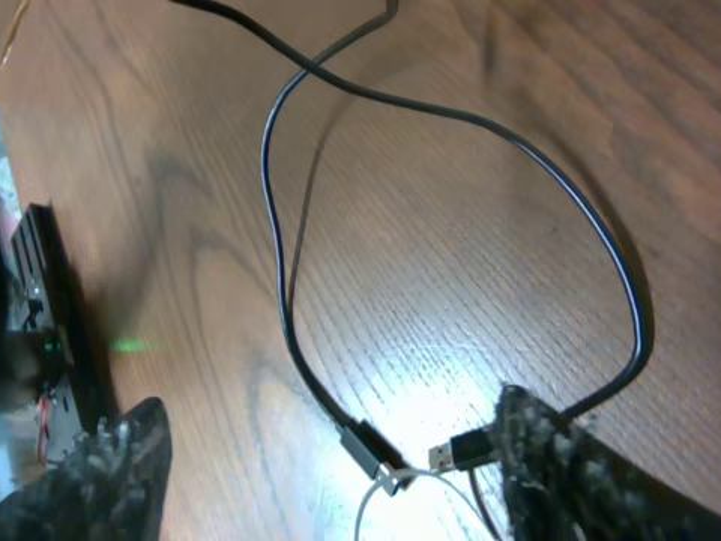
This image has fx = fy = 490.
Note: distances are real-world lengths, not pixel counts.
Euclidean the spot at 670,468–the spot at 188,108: 39.1 cm
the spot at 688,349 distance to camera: 18.9 cm
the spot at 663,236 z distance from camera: 19.8 cm
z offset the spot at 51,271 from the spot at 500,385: 24.3 cm
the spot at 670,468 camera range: 18.7 cm
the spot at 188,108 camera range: 39.6 cm
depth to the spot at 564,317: 21.4 cm
